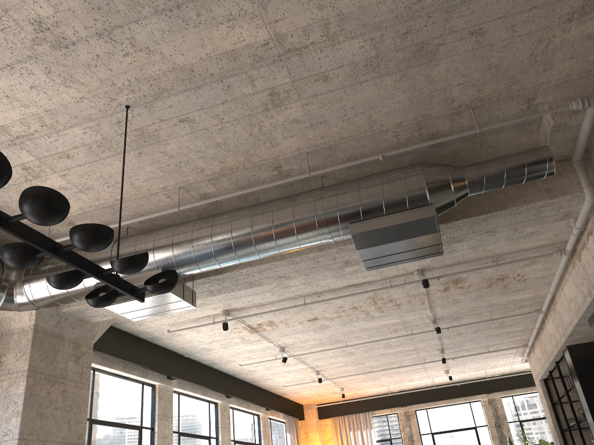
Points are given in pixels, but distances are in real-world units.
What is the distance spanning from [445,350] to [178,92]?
8551 millimetres

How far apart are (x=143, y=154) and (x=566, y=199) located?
3.44m

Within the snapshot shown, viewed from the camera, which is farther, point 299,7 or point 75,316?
point 75,316

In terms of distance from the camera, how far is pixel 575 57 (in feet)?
11.4

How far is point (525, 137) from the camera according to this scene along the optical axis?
4.25m

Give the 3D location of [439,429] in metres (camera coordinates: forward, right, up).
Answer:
(13.68, 3.79, -5.50)

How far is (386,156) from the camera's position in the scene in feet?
14.0

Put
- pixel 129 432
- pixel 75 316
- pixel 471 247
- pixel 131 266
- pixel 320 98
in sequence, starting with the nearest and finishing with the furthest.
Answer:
pixel 131 266, pixel 320 98, pixel 75 316, pixel 471 247, pixel 129 432

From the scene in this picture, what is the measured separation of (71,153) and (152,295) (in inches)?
54.1

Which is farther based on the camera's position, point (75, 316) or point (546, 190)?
point (75, 316)

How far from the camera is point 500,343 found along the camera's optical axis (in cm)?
1030

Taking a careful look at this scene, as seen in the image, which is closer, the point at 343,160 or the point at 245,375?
the point at 343,160

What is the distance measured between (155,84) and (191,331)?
193 inches

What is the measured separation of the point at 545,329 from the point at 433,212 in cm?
630

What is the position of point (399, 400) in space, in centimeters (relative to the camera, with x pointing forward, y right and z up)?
(1401, 280, -486)

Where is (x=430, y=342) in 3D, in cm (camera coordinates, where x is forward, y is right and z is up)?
(959, 249, -224)

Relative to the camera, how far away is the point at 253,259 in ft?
14.3

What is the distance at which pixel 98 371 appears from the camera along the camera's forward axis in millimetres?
6778

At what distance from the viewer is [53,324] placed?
5.27 m

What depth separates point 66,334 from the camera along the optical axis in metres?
5.45

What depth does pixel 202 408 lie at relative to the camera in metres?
9.31

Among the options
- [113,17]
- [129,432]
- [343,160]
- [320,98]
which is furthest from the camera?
[129,432]

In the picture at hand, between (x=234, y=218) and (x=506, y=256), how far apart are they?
11.8 feet
